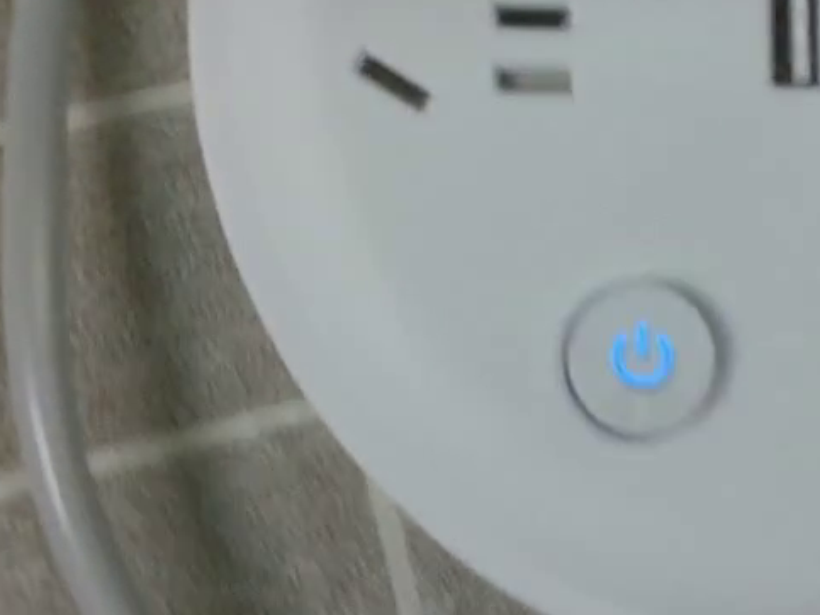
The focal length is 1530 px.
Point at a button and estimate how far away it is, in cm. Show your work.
Location: (639, 332)
Opposite edges: (636, 281), (646, 436)
Apparent span = √((646 − 636)² + (436 − 281)²) = 155 px
Physical span ≈ 1.6 cm
Distance from the camera = focal length × physical span / apparent span = 1530 × 1.6 / 155 = 15.8 cm
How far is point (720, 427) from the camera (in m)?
0.154
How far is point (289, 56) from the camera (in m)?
0.154
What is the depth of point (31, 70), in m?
0.171
